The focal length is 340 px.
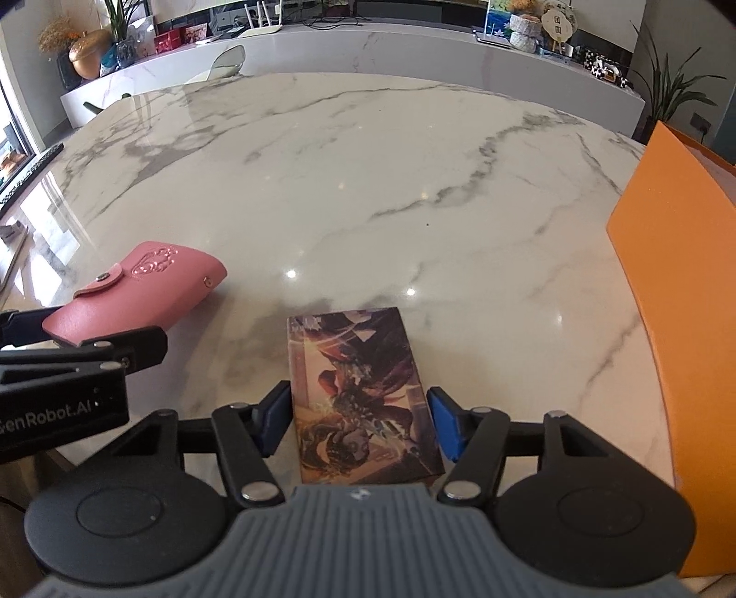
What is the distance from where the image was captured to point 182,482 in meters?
0.05

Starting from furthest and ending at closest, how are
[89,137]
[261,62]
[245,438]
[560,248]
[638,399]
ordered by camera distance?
1. [261,62]
2. [89,137]
3. [560,248]
4. [638,399]
5. [245,438]

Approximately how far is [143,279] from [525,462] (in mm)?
217

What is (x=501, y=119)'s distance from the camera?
1.166 ft

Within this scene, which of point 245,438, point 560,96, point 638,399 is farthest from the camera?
point 560,96

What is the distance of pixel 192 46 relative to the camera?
122.2cm

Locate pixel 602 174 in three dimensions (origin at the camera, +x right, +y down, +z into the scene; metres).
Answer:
(0.273, -0.154, 0.301)

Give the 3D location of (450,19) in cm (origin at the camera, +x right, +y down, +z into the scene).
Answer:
(40.5, -134.7, 113.4)

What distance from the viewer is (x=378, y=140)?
1.024ft

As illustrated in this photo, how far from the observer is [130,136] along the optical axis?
37.1 cm

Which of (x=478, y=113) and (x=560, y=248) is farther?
(x=478, y=113)

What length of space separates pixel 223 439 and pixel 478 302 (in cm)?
17.1

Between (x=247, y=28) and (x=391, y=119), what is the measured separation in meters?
1.58

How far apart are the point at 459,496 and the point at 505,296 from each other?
17.4 cm

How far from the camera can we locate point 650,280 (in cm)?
18.7

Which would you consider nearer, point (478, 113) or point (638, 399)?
point (638, 399)

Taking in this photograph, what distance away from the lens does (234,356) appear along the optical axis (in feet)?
0.61

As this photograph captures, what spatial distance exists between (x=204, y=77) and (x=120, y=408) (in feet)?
5.06

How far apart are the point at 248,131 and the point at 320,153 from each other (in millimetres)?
108

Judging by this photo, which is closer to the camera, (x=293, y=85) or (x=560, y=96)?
(x=293, y=85)

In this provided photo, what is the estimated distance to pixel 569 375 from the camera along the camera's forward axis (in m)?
0.18

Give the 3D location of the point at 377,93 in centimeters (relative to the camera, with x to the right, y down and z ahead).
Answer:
(1.9, -28.4, 38.9)

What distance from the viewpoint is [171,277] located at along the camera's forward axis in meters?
0.17
